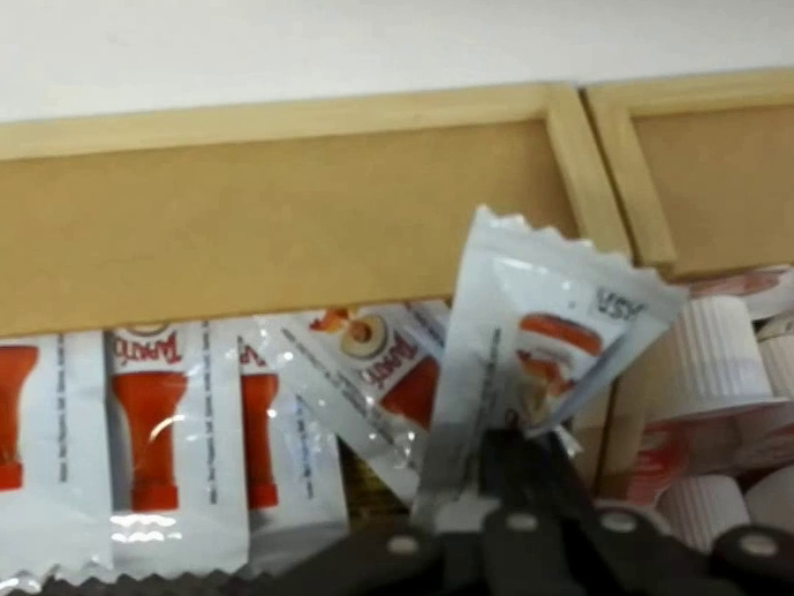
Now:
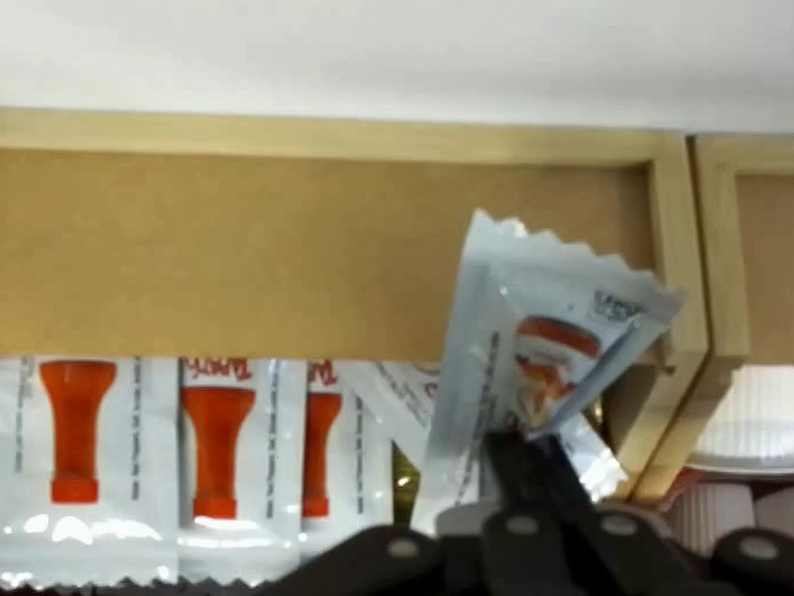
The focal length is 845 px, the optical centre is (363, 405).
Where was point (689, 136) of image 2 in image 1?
[579, 86]
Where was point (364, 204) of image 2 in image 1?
[277, 177]
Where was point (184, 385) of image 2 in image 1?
[113, 372]
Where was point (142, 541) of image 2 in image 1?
[71, 524]
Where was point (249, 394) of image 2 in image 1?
[181, 378]
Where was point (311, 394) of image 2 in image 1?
[246, 376]
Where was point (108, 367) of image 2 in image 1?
[30, 350]
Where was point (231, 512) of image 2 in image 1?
[172, 500]
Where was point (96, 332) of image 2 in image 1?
[15, 314]
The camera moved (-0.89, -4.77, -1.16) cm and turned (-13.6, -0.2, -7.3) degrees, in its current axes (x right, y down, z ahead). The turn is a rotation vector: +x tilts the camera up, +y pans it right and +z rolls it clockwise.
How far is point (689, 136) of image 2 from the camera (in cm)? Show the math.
Same point in image 1: (579, 86)
Lens distortion: small
With the camera's turn undone = (579, 86) rotated by (13.6, 0.2, 7.3) degrees = (668, -135)
Shift in y = -135 - 136 = -271 px
Pixels from centre = -135 - 405 = -540 px
Depth = (focal length · move down - pixels from centre · move ahead) / shift = (845 · (-4.77) - (-540) · (-1.16)) / (-271) = (-4030.65 - 626.4) / (-271) = -4657.05 / (-271) = 17.2 cm
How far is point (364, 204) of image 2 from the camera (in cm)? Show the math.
Same point in image 1: (277, 177)
Lens distortion: small
With the camera's turn undone = (277, 177) rotated by (13.6, 0.2, 7.3) degrees = (318, -67)
Shift in y = -67 - 204 = -271 px
Pixels from centre = -67 - 405 = -472 px
Depth = (focal length · move down - pixels from centre · move ahead) / shift = (845 · (-4.77) - (-472) · (-1.16)) / (-271) = (-4030.65 - 547.52) / (-271) = -4578.17 / (-271) = 16.9 cm
